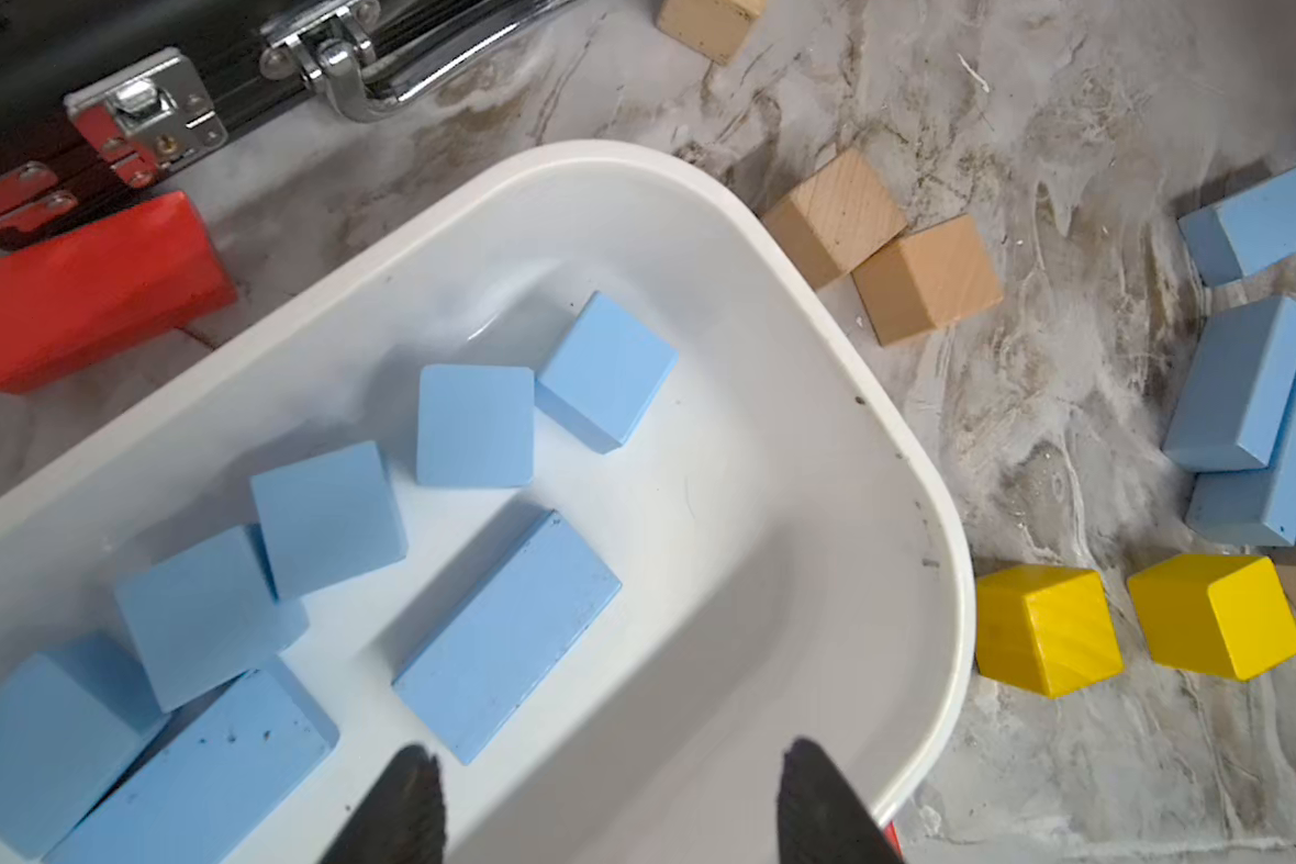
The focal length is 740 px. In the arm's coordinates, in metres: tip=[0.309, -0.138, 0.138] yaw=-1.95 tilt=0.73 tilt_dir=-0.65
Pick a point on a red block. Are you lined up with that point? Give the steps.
Red block: pixel (73, 300)
Going straight down, the gripper lands at: (522, 650)
Gap right in the picture ≈ -0.116 m
Gap up in the picture ≈ 0.084 m
Picture right, in the arm's axes = (cos(yaw), sin(yaw)) = (cos(-1.95), sin(-1.95)) = (-0.370, -0.929)
Picture up, in the arm's axes = (-sin(yaw), cos(yaw)) = (0.929, -0.370)
Move = gap right · picture right + gap up · picture up = -0.116 · (-0.370, -0.929) + 0.084 · (0.929, -0.370) = (0.121, 0.077) m
Goal = tip + move = (0.309, -0.138) + (0.121, 0.077) = (0.430, -0.061) m
Length of the move = √(0.121² + 0.077²) = 0.143 m
Lined up (within 0.02 m)? 0.143 ≥ 0.02, so no
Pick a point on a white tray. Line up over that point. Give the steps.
White tray: pixel (769, 519)
Going straight down, the gripper lands at: (522, 650)
Gap right in the picture ≈ 0.080 m
Gap up in the picture ≈ 0.032 m
Picture right, in the arm's axes = (cos(yaw), sin(yaw)) = (cos(-1.95), sin(-1.95)) = (-0.370, -0.929)
Picture up, in the arm's axes = (-sin(yaw), cos(yaw)) = (0.929, -0.370)
Move = gap right · picture right + gap up · picture up = 0.080 · (-0.370, -0.929) + 0.032 · (0.929, -0.370) = (0.000, -0.086) m
Goal = tip + move = (0.309, -0.138) + (0.000, -0.086) = (0.309, -0.224) m
Length of the move = √(0.000² + (-0.086)²) = 0.086 m
Lined up to begin with (within 0.02 m)? 0.086 ≥ 0.02, so no
